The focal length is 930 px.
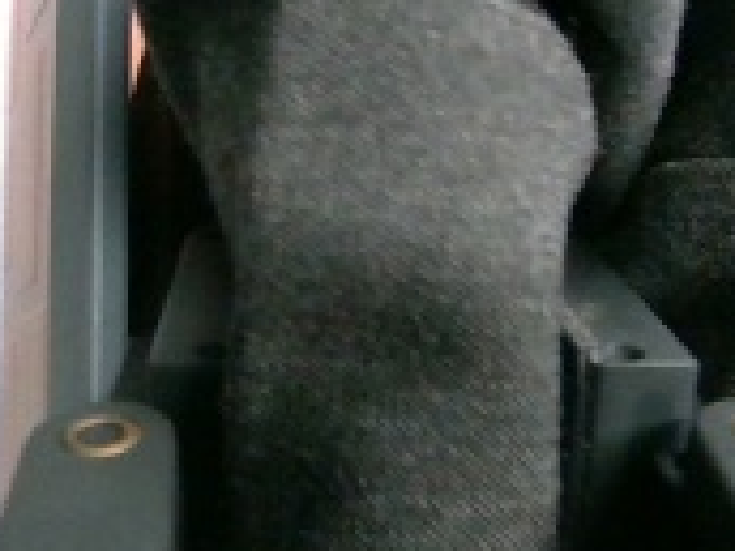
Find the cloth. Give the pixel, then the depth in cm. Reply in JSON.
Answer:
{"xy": [403, 177], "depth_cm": 7.1}

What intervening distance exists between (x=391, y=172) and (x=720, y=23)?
1.69 inches

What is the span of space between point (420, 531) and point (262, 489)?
1.3 cm

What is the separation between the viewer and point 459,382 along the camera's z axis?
72 millimetres

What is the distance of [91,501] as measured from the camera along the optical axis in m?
0.06

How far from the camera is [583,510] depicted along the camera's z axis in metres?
0.08

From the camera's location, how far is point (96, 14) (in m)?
0.09

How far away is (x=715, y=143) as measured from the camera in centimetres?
9.4

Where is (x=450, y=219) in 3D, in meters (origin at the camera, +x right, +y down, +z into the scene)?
(0.006, -0.004, 0.071)

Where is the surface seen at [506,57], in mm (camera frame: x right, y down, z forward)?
(11, -17, 73)

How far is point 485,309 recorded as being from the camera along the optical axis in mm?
71

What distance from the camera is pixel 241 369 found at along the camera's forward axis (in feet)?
0.24

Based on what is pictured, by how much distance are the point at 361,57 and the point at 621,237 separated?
0.134ft

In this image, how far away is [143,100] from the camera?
0.10m
